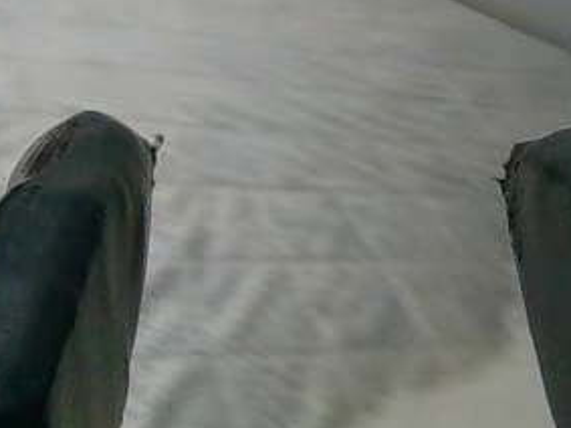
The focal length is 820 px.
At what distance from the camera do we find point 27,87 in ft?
2.533

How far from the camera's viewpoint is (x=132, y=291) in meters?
0.086

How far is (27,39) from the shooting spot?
0.838 meters

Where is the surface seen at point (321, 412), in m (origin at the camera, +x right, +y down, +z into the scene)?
(0.024, 0.135, 0.585)

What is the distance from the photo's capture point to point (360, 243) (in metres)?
0.744

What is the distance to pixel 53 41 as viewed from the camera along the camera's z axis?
848 mm

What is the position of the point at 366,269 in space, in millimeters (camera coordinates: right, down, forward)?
(69, 46, 719)

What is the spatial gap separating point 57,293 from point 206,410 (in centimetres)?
50.9

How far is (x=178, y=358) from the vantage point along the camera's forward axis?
1.910 ft

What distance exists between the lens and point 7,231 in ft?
0.225

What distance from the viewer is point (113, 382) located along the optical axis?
0.079 meters

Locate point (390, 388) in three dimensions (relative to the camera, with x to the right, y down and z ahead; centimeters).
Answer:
(7.6, 12.7, 62.3)

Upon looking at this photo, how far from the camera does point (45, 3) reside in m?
0.908
